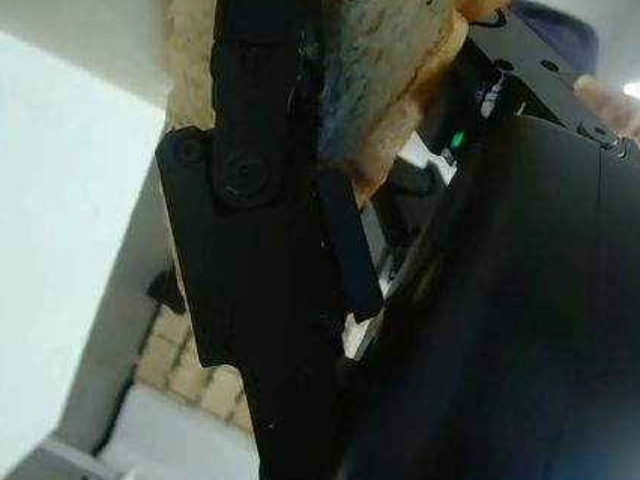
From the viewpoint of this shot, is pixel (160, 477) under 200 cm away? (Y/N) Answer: N
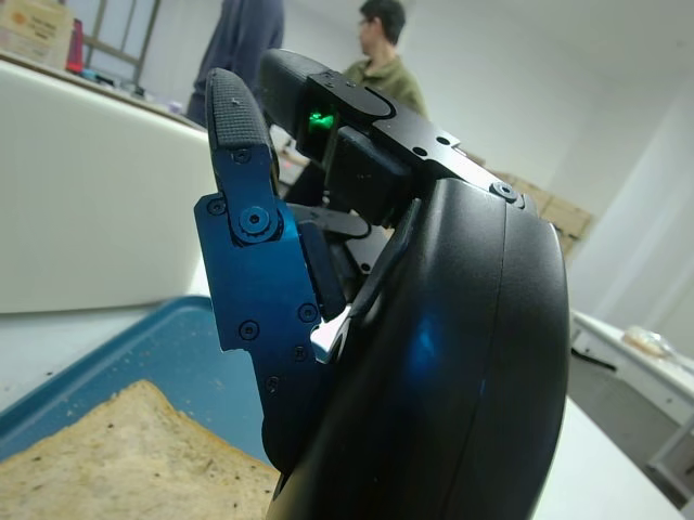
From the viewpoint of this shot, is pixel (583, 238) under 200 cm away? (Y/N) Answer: N
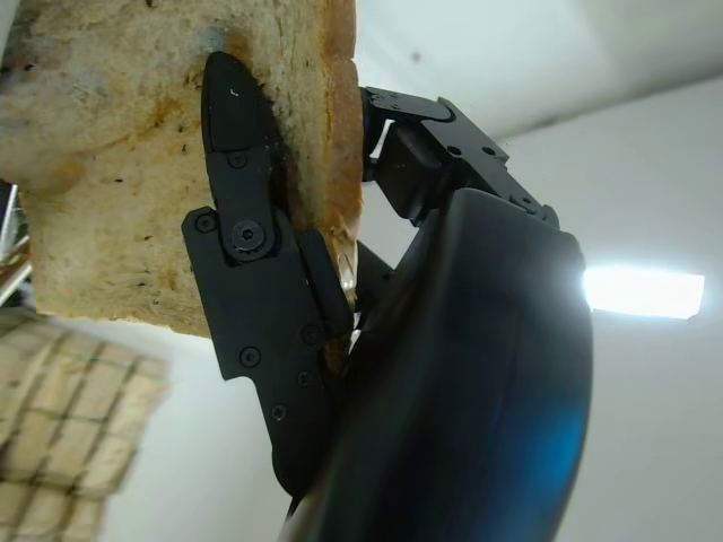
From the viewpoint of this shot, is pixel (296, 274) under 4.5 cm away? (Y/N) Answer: N
